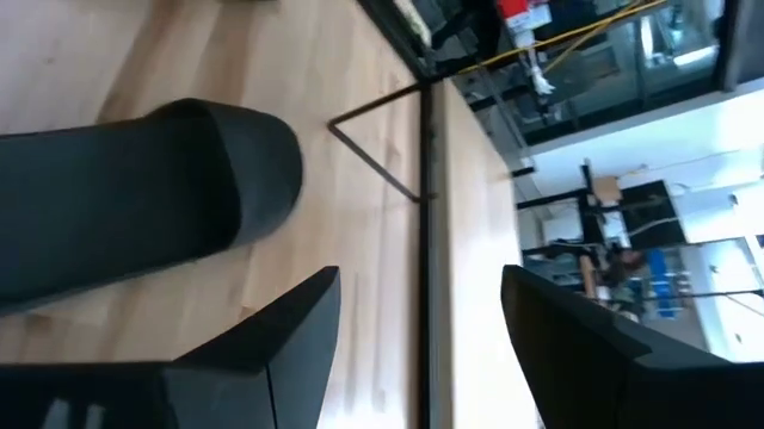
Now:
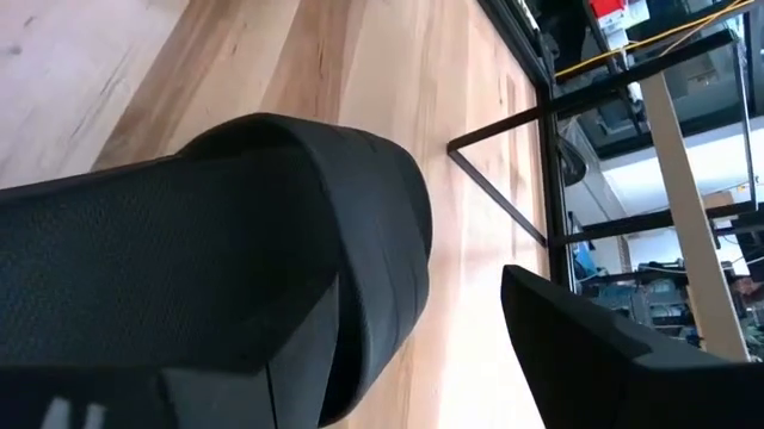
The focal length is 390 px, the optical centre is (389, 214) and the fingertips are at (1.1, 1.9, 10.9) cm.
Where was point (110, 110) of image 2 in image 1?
[99, 93]
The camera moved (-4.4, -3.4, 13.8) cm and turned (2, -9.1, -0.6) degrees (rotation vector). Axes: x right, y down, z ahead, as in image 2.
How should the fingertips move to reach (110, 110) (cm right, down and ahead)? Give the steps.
Same point in image 1: (99, 93)
Lens distortion: small
With the camera's turn undone = (99, 93) rotated by (-2, 9.1, 0.6) degrees = (189, 116)
Shift in x = 189 - 110 = 79 px
Pixels from centre = 189 - 389 = -200 px
Depth = (focal length * move right - pixels from centre * move ahead) / shift = (390 * (-4.4) - (-200) * 13.8) / 79 = (-1716 - (-2760)) / 79 = 1044 / 79 = 13.2 cm
Right of the camera ≈ -9.6 cm
Down from the camera ≈ -3.6 cm
From the fingertips = (right, down, depth) - fingertips = (-9.6, -3.6, 13.2) - (1.1, 1.9, 10.9) = (-10.7, -5.5, 2.3) cm
Between the fingers? no
